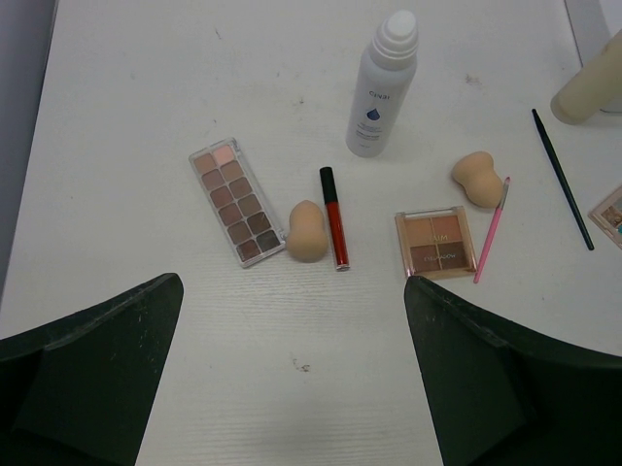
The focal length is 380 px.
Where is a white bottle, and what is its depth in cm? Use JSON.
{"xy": [387, 67], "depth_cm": 26.7}
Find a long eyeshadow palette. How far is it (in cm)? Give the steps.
Location: (243, 211)
Endpoints: (215, 213), (261, 190)
Apparent span = √((261 − 215)² + (213 − 190)²) = 51 px
Real span ≈ 5.1 cm
Distance from the camera = focal length × real span ÷ apparent span = 380 × 5.1 ÷ 51 = 38.0 cm
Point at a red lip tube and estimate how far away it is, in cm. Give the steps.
Location: (342, 264)
Endpoints: (325, 167), (343, 270)
Apparent span = √((343 − 325)² + (270 − 167)²) = 105 px
Real span ≈ 10.4 cm
Distance from the camera = focal length × real span ÷ apparent span = 380 × 10.4 ÷ 105 = 37.6 cm
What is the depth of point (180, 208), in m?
0.377
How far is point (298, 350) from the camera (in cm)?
34.1
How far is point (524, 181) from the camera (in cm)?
38.4
